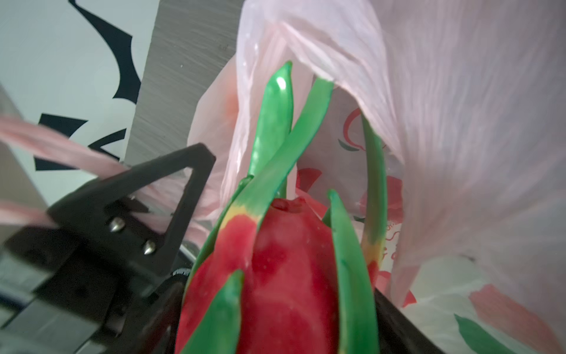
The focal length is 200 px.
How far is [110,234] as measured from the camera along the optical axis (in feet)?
0.342

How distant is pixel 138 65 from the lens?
0.402m

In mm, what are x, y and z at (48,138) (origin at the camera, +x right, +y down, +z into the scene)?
(-107, -18, 95)

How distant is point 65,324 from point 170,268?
0.150ft

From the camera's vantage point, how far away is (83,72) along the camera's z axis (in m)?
0.341

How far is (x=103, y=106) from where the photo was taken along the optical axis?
0.387 m

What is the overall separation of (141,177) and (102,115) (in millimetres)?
400

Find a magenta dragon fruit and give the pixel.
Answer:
(291, 260)

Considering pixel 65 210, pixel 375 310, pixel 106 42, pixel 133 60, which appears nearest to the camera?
pixel 375 310

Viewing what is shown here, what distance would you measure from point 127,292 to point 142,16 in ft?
1.500

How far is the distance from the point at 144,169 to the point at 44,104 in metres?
0.378

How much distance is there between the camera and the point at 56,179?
38.1 centimetres

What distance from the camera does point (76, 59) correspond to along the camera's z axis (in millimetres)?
327

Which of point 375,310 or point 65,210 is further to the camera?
point 65,210

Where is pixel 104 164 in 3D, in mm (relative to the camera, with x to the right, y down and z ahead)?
(-91, -7, 108)

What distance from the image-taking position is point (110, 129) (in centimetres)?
41.5

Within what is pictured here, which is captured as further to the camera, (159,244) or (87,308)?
(159,244)

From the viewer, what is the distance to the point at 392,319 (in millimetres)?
68
